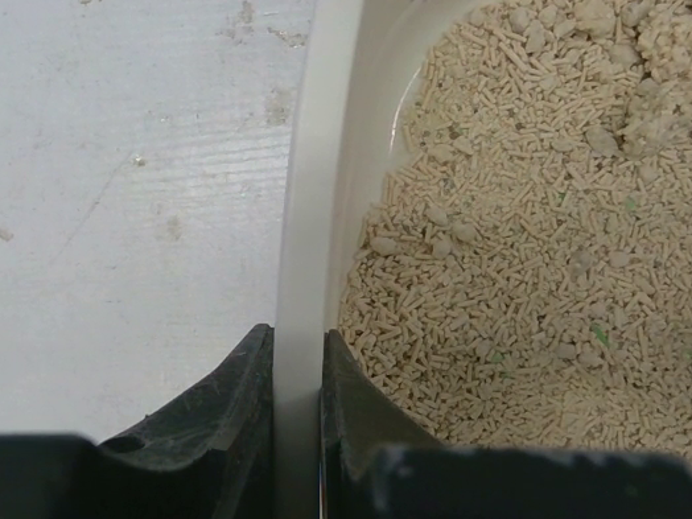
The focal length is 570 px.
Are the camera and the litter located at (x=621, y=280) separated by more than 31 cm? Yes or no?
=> No.
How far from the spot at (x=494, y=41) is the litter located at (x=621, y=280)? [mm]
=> Around 90 mm, point to point.
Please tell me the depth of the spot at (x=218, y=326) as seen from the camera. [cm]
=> About 24.6 cm from the camera.
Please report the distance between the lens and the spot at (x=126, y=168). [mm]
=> It's about 242 mm away.
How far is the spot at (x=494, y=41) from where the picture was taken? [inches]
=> It's about 7.4 in away.
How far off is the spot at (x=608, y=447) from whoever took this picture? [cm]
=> Estimated at 19.9 cm.
